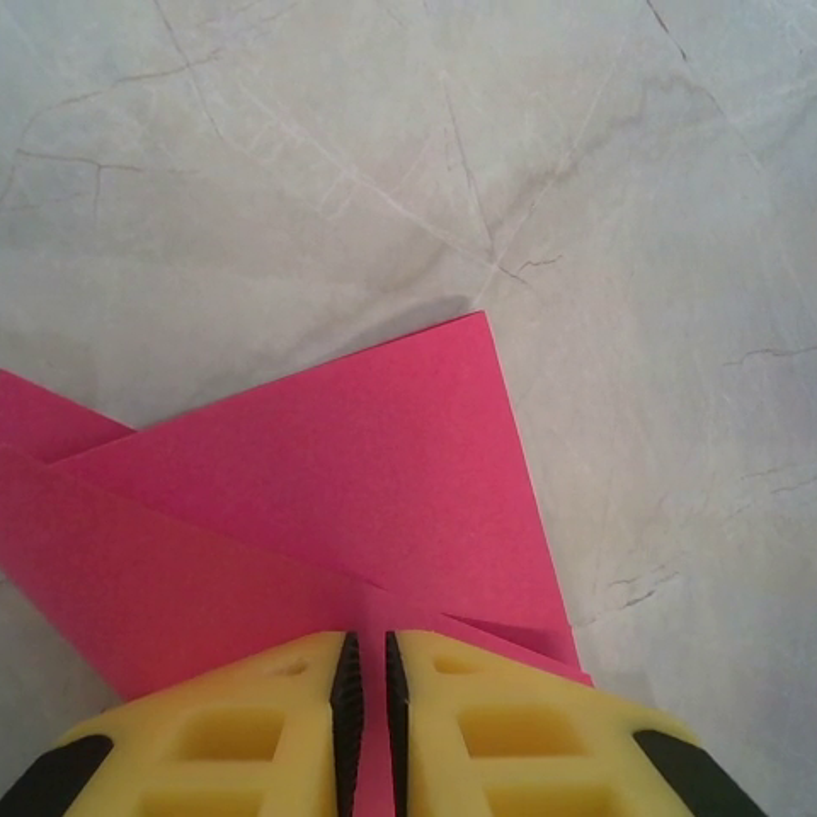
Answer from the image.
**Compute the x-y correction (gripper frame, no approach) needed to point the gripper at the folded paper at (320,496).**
0.6 cm to the left, 2.3 cm up.

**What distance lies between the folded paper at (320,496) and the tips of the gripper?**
2.5 cm.

